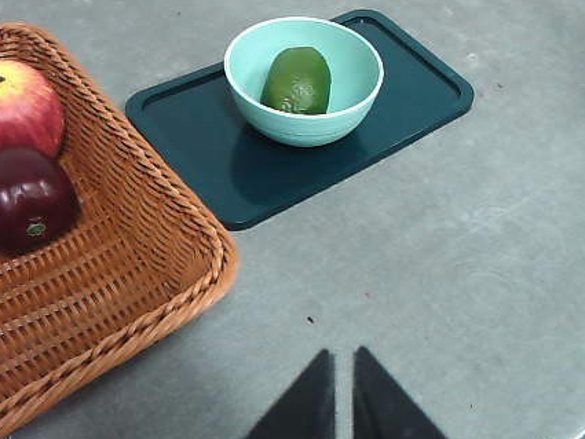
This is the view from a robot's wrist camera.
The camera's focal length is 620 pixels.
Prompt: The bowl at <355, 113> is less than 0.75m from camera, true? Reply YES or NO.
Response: YES

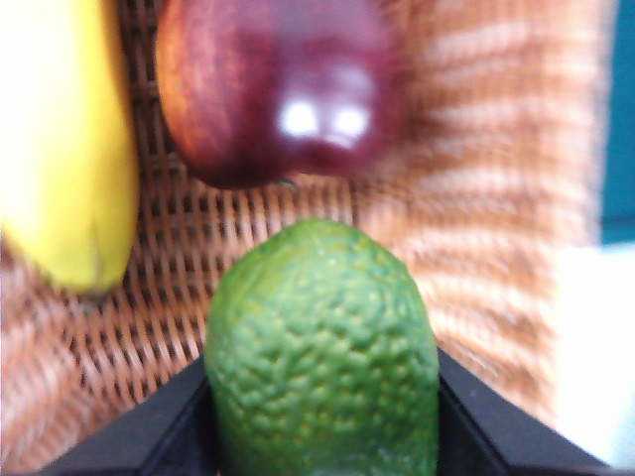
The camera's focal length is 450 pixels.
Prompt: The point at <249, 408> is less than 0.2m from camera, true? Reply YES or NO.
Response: YES

